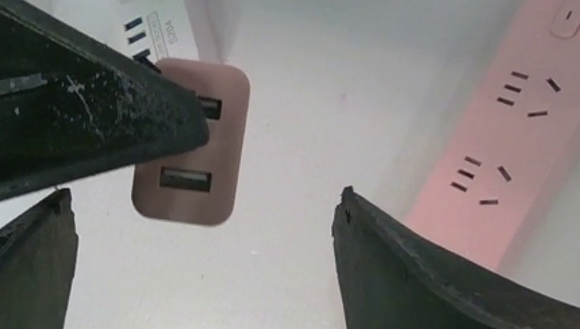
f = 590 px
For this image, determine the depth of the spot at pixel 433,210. 0.272 metres or so.
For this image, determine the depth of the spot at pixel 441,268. 0.100 metres or so.
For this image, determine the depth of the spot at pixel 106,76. 0.127 metres or so.
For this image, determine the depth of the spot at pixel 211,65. 0.140 metres or so.
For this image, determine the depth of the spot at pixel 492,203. 0.260 metres or so.
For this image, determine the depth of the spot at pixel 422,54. 0.311 metres or so.
